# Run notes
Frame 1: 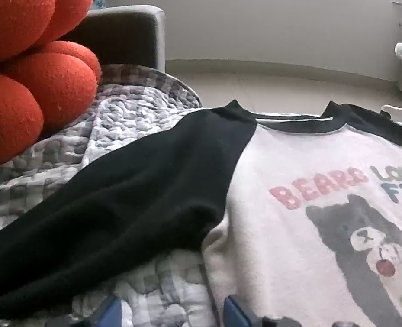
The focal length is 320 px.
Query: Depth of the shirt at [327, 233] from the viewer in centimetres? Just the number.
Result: 21.3
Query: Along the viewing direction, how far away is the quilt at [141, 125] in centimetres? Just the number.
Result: 38.9
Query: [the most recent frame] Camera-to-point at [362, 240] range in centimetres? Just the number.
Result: 20.8
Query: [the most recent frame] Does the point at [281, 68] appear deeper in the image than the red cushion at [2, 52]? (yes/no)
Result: yes
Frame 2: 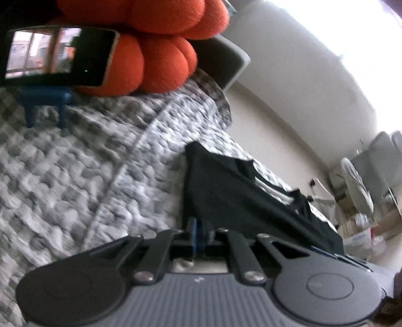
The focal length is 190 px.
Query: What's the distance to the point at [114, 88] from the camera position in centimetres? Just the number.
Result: 23.5
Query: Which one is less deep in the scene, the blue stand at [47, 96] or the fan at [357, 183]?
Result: blue stand
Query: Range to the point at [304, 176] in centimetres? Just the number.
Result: 158.1
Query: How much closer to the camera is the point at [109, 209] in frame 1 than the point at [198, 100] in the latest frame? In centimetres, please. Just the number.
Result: 18.8
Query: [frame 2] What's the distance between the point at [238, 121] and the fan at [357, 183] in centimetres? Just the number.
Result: 106.6
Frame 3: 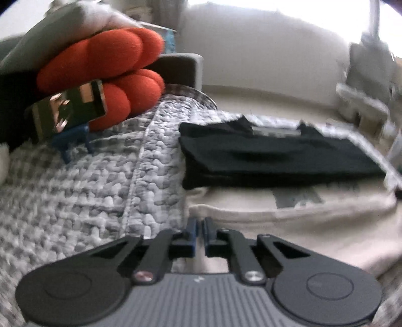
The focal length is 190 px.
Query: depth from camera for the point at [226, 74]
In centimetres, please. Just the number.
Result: 188.0
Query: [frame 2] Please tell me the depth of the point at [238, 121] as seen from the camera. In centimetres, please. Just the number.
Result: 146.0
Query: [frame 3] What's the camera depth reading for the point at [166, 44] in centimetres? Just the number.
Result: 135.5
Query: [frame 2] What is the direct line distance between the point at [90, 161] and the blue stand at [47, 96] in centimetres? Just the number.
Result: 10.0
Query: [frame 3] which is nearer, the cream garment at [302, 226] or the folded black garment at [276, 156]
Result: cream garment
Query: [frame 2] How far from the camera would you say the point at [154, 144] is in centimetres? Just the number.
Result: 23.5
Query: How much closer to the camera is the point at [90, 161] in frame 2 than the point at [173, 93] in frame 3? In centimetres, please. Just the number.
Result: 38.1
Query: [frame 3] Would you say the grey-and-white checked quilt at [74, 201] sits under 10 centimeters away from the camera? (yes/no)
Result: no
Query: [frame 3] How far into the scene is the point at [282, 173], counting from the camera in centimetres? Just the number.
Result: 22.5
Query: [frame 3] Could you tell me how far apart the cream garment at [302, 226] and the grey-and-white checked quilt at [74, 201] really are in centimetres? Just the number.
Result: 29.0
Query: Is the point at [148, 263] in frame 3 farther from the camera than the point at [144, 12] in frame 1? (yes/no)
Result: no
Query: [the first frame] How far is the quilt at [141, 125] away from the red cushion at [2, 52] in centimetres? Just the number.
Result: 19.3
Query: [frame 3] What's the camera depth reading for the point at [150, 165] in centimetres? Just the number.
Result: 26.1
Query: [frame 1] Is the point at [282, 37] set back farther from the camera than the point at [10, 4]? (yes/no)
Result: yes
